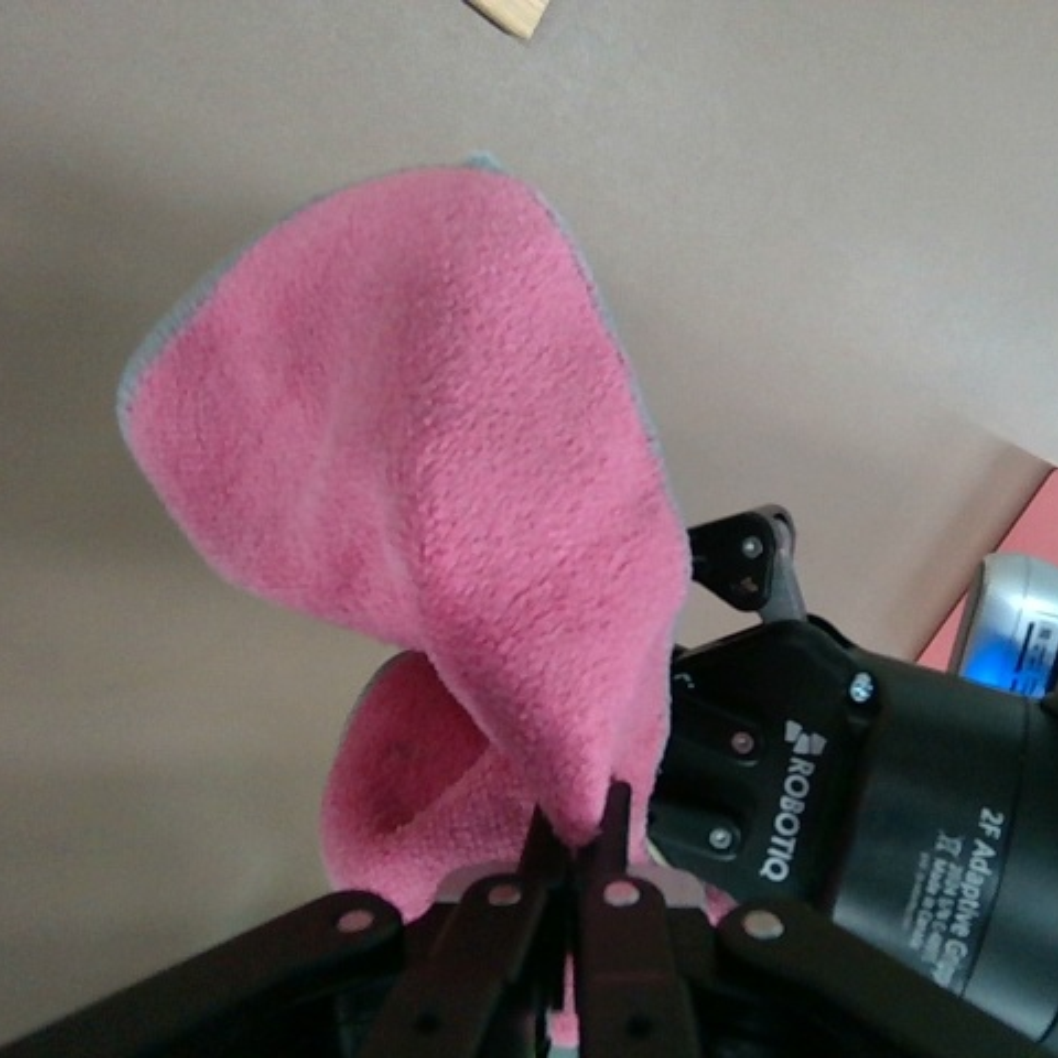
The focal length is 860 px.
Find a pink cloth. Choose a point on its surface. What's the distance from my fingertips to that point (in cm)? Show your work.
Where the fingertips would meet: pixel (583, 861), depth ≈ 16.4 cm
Pink cloth: pixel (382, 417), depth ≈ 13.7 cm
Ahead = object depth - fingertip depth = 13.7 - 16.4 = -2.7 cm
Right of the fingertips ≈ -3.1 cm
Down from the fingertips ≈ -8.2 cm
Total distance = √(ahead² + right² + down²) = √((-2.7)² + (-3.1)² + (-8.2)²) = 9.2 cm
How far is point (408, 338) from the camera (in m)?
0.14
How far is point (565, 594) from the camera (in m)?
0.14
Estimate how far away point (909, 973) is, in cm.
10.3
